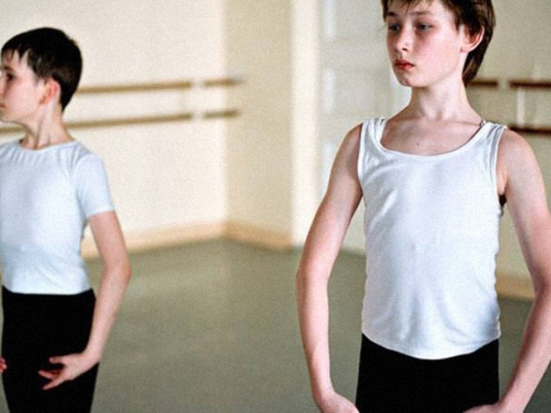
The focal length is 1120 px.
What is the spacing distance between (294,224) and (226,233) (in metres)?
0.64

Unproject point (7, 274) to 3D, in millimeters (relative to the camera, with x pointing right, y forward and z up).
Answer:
(-560, 2334, -141)

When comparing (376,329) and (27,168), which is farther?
(27,168)

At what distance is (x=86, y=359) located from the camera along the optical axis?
88.1 inches

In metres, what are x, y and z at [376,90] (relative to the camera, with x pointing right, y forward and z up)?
(0.56, 6.19, 0.64)

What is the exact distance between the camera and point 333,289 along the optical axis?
17.9ft

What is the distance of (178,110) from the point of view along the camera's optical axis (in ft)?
22.1

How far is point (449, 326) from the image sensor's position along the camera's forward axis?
156 cm

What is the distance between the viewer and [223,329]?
15.5ft

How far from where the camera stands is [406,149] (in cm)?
158

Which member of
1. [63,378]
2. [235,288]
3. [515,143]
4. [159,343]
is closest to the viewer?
[515,143]

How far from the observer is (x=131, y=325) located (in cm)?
484

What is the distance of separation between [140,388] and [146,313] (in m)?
1.12

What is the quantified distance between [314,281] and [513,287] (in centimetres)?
395

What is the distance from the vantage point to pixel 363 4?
6.22 metres

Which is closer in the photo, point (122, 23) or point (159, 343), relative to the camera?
point (159, 343)

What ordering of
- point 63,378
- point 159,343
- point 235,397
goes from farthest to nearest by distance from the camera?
point 159,343, point 235,397, point 63,378

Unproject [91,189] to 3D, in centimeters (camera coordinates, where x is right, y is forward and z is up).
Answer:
(-38, 232, 3)

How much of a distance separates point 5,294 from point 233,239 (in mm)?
4597

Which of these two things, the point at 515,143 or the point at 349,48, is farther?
the point at 349,48

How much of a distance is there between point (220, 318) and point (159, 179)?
6.29 ft

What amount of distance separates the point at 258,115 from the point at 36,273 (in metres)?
4.50

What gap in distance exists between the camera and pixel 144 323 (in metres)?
4.88
